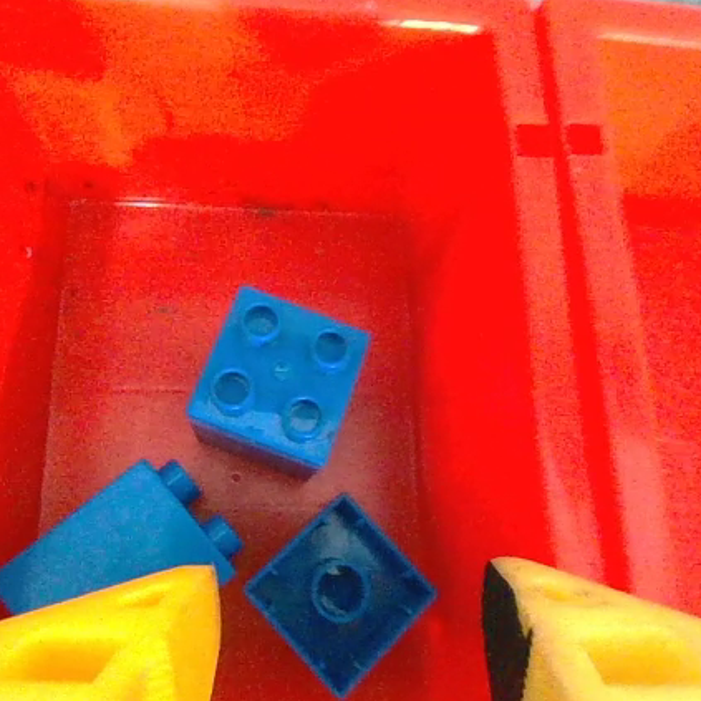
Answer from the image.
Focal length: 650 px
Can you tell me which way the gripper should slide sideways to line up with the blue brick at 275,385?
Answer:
Left.
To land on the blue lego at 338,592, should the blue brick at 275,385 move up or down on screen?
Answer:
Down.
